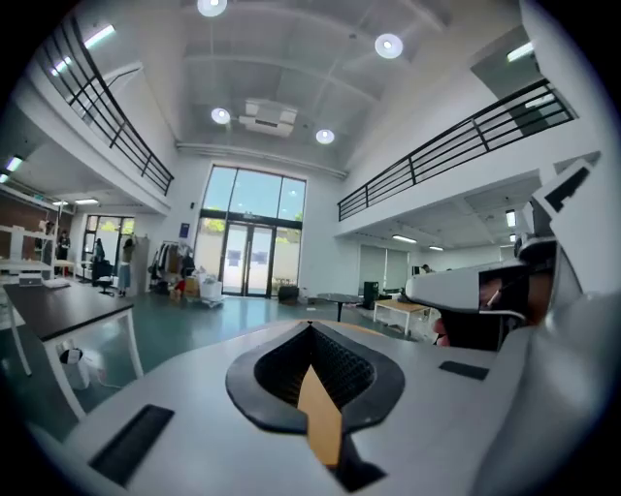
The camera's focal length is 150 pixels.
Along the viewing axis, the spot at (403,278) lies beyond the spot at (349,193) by 1.43 meters.
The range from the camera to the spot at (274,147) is 4.18 meters.
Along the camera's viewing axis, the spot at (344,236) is 5.12 meters out.
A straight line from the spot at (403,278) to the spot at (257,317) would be 6.25 meters long.
